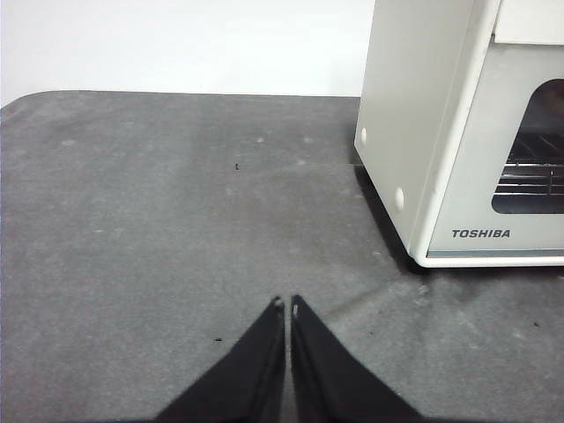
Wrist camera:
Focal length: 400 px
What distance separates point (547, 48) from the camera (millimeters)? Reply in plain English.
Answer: The scene depth at point (547, 48) is 208mm.
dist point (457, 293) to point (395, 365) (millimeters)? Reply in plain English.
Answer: Taking depth into account, point (457, 293) and point (395, 365) are 87mm apart.
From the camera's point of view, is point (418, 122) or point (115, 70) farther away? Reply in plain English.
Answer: Of point (115, 70) and point (418, 122), the more distant from the viewpoint is point (115, 70).
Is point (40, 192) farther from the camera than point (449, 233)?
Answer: Yes
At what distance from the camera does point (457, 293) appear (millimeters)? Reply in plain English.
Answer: The distance from the camera to point (457, 293) is 296mm.
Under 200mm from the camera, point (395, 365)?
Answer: No
